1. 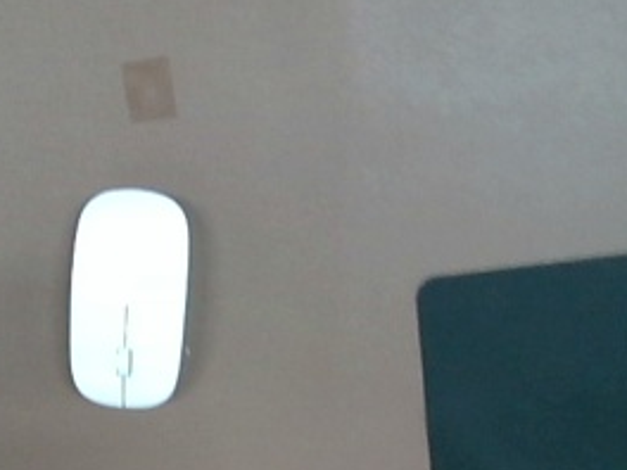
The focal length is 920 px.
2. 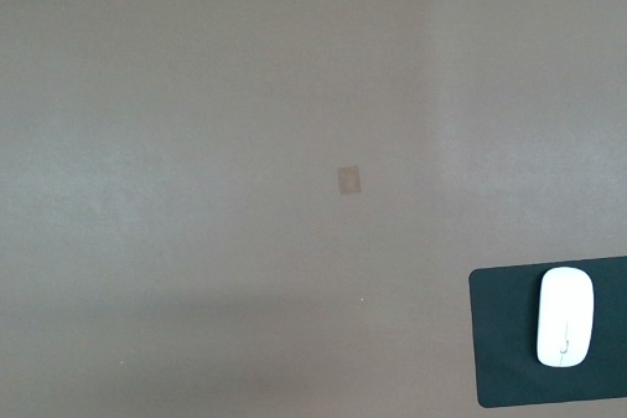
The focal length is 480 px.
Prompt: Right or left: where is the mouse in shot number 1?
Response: left

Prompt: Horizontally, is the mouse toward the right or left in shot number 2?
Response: right

